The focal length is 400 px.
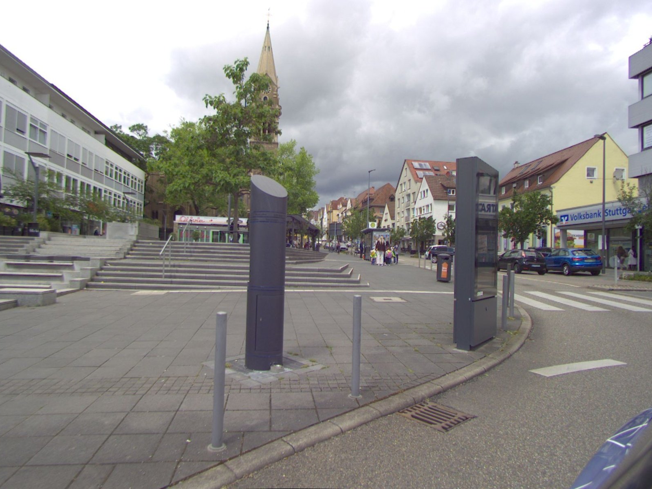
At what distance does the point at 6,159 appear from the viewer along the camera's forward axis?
28203 mm

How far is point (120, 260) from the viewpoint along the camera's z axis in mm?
14264

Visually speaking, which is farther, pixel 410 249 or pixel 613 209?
pixel 410 249

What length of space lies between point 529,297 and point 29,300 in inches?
511

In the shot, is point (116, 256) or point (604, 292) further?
point (116, 256)

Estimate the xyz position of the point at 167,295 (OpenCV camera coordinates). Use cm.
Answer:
(-430, 132, 1067)

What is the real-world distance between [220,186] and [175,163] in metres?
4.29

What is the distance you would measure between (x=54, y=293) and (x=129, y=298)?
200cm

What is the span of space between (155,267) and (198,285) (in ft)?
7.24

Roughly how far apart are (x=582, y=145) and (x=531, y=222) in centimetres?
2286

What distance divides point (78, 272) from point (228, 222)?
48459mm

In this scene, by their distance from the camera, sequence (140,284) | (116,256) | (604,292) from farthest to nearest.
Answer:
(116,256), (604,292), (140,284)

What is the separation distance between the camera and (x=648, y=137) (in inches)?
1205

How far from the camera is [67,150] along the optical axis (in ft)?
121

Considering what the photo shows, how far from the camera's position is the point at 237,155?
1829 cm

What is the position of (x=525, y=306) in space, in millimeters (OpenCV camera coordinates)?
(4731, 1426, 10060)

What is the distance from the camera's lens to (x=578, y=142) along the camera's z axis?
47934mm

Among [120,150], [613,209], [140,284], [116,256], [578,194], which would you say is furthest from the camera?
[120,150]

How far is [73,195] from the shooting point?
38.3 metres

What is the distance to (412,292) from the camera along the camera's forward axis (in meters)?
12.0

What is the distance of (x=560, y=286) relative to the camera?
15552mm

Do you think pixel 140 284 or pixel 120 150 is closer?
pixel 140 284

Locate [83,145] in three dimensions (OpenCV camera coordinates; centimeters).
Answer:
(-2521, -986, 4006)
